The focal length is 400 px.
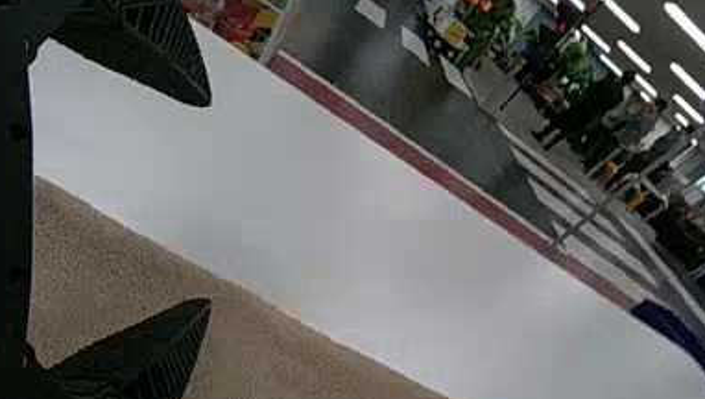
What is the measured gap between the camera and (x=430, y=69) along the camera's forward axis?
634.2 cm

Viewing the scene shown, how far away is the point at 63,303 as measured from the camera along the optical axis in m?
0.21

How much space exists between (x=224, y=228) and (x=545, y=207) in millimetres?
4656

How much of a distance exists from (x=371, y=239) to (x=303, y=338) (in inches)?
6.64

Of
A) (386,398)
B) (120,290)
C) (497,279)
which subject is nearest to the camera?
(120,290)

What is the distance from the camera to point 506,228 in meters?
3.20

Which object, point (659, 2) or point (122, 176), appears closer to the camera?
point (122, 176)

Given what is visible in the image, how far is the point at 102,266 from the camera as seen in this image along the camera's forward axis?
0.755 feet

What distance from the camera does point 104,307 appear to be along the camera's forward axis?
217 mm

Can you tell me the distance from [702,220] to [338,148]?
8.41 metres

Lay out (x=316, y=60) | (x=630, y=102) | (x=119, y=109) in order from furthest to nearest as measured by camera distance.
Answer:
(x=630, y=102) → (x=316, y=60) → (x=119, y=109)

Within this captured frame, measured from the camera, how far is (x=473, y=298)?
454mm

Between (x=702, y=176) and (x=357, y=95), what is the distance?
6.54 m

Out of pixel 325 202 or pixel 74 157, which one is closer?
pixel 74 157

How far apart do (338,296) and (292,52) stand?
10.149 ft

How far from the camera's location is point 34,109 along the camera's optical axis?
11.15 inches

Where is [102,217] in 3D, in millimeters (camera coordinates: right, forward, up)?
(-154, 251, -11)

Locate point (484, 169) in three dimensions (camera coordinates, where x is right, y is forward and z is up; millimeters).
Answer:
(1359, 4059, 313)

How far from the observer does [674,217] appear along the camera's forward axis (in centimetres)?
662.2

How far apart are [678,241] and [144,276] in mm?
8674

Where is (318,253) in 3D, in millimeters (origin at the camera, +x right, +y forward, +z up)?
(-30, 354, -48)

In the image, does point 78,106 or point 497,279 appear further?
point 497,279

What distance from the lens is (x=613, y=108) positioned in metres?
6.48
